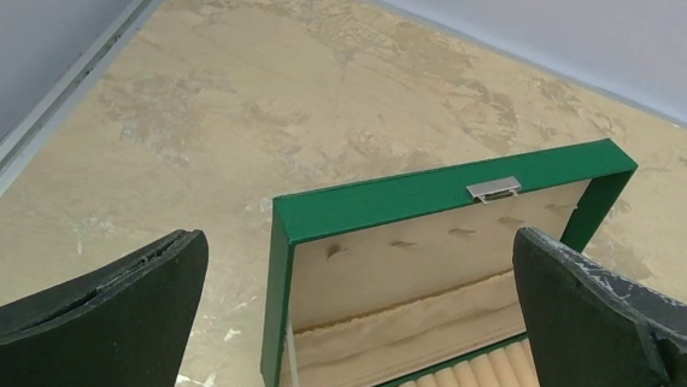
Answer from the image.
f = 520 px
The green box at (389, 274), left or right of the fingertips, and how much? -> That's 1.1cm right.
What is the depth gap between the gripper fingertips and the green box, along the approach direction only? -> Close to 8.5cm.
